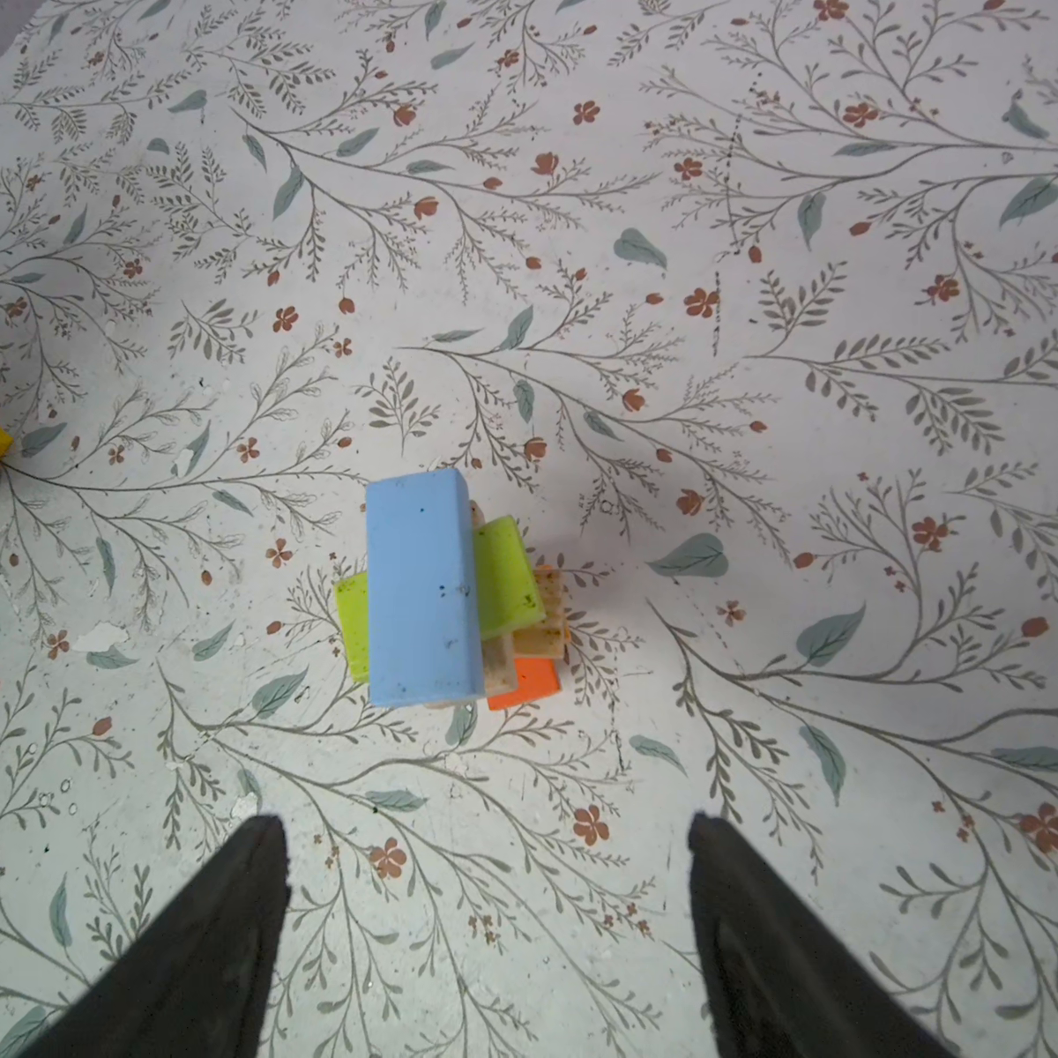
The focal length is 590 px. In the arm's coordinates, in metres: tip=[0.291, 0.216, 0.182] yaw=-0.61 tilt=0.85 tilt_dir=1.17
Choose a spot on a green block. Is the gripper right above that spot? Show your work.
Green block: pixel (508, 577)
Going straight down, the gripper lands at: (573, 788)
Offset right in the picture ≈ -0.007 m
Offset up in the picture ≈ 0.059 m
Picture right, in the arm's axes = (cos(yaw), sin(yaw)) = (cos(-0.61), sin(-0.61)) = (0.820, -0.573)
Picture up, in the arm's axes = (-sin(yaw), cos(yaw)) = (0.573, 0.820)
Move = offset right × picture right + offset up × picture up = -0.007 × (0.820, -0.573) + 0.059 × (0.573, 0.820) = (0.028, 0.052) m
Target = tip + move = (0.291, 0.216) + (0.028, 0.052) = (0.319, 0.268) m
Distance to move = √(0.028² + 0.052²) = 0.059 m
Lined up (within 0.02 m)? 0.059 ≥ 0.02, so no
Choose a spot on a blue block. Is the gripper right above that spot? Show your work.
Blue block: pixel (424, 586)
Going straight down, the gripper lands at: (573, 788)
Offset right in the picture ≈ -0.028 m
Offset up in the picture ≈ 0.054 m
Picture right, in the arm's axes = (cos(yaw), sin(yaw)) = (cos(-0.61), sin(-0.61)) = (0.820, -0.573)
Picture up, in the arm's axes = (-sin(yaw), cos(yaw)) = (0.573, 0.820)
Move = offset right × picture right + offset up × picture up = -0.028 × (0.820, -0.573) + 0.054 × (0.573, 0.820) = (0.008, 0.060) m
Target = tip + move = (0.291, 0.216) + (0.008, 0.060) = (0.299, 0.276) m
Distance to move = √(0.008² + 0.060²) = 0.061 m
Lined up (within 0.02 m)? 0.061 ≥ 0.02, so no
